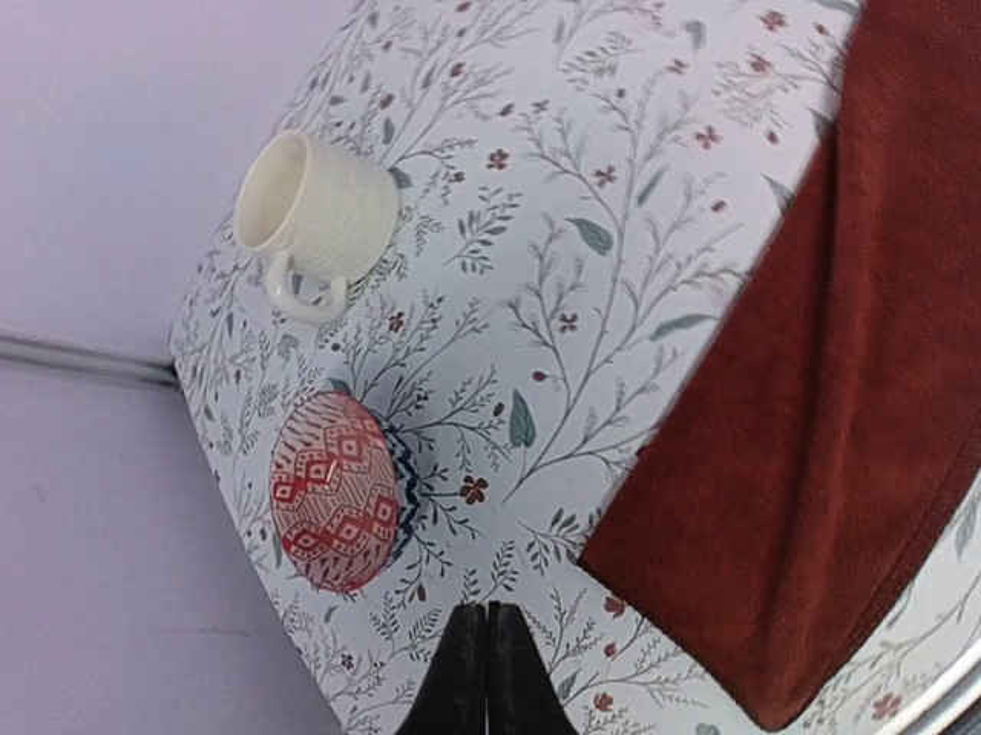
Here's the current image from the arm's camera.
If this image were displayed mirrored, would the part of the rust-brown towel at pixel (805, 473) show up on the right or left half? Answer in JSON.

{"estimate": "left"}

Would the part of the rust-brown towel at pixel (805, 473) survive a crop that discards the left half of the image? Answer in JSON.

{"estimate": "yes"}

